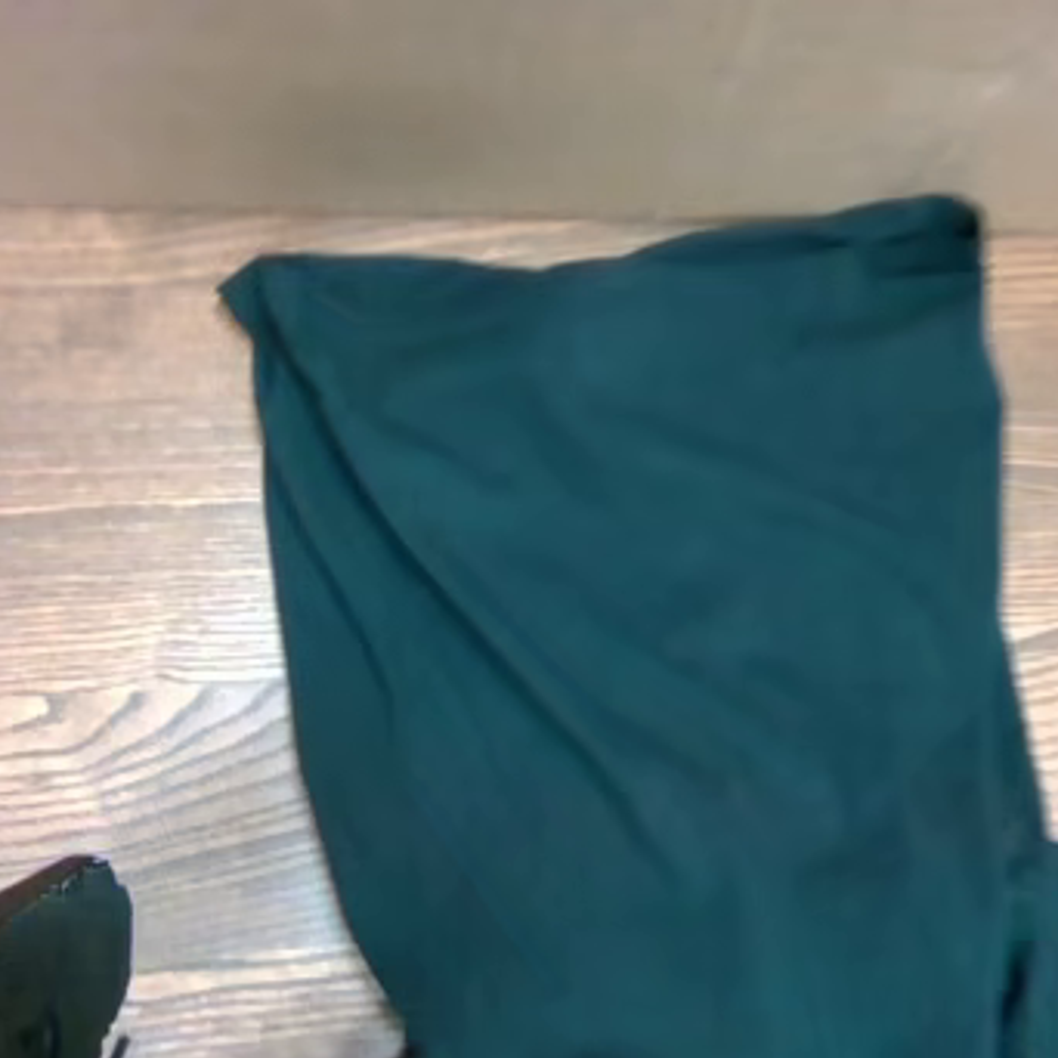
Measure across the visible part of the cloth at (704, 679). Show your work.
True size ≈ 37.6 cm
Edges: (297, 746), (1000, 632)
Size in pixels = sqrt((1000 - 297)^2 + (746 - 632)^2) = 712 px
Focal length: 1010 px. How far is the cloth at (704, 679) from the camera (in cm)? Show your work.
Distance from the camera = focal length * true size / size in pixels = 1010 * 37.6 / 712 = 53.3 cm
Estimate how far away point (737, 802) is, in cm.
50.3
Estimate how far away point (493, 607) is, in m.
0.50
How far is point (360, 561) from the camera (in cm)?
49.7
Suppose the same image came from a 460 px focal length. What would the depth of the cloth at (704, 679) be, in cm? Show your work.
Distance from the camera = focal length * true size / size in pixels = 460 * 37.6 / 712 = 24.3 cm
